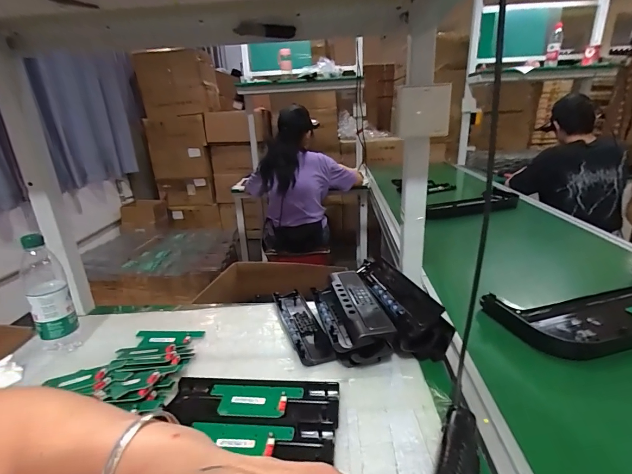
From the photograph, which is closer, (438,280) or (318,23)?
(318,23)

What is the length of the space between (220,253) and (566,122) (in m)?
1.921

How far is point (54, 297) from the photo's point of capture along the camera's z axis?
0.618m

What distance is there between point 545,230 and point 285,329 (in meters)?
1.345

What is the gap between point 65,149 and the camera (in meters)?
2.263

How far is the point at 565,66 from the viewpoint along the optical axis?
6.970 feet

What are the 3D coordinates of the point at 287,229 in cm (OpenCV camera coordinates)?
(-14.9, -4.1, 179.7)

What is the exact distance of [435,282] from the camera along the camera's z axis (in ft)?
4.789

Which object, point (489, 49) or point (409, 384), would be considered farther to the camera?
point (489, 49)

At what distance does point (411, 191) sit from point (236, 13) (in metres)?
0.433

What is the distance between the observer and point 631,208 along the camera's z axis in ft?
6.359

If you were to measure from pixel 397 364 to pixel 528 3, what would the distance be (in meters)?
2.649

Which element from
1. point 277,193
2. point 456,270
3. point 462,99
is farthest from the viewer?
point 462,99

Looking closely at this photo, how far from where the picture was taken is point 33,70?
172.1 cm

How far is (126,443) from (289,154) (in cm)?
167.9

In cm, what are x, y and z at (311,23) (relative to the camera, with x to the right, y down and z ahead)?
(-0.7, -36.8, 59.2)

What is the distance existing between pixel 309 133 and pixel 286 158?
0.172 meters

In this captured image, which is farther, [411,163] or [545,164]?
[545,164]

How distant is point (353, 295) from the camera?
0.641 m

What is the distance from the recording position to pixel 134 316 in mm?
777

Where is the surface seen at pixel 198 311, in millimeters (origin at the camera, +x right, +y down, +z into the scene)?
(-264, 168, 773)

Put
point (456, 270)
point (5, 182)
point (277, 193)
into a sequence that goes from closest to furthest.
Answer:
point (456, 270), point (277, 193), point (5, 182)

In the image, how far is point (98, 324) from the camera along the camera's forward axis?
769 mm
